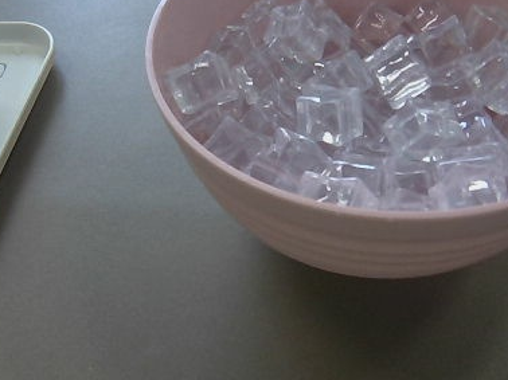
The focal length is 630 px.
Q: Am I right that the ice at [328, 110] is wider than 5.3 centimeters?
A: Nope.
